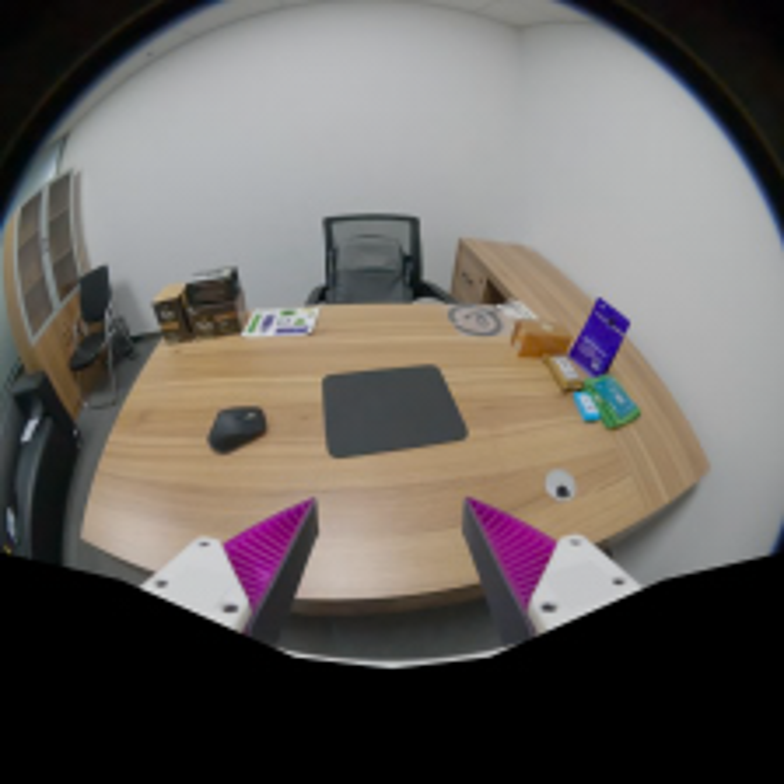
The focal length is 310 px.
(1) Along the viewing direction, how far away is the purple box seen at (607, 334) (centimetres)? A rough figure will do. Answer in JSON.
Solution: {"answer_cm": 65}
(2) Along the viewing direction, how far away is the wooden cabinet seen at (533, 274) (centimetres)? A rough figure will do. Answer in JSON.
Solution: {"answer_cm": 120}
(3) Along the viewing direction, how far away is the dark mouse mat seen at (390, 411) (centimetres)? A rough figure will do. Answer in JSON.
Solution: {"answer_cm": 58}
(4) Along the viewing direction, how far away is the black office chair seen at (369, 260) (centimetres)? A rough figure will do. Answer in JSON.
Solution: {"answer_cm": 115}
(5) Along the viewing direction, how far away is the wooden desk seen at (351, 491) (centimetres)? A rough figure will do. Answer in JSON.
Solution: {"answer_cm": 46}
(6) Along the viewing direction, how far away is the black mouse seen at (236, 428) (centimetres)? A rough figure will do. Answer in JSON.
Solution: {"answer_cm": 48}
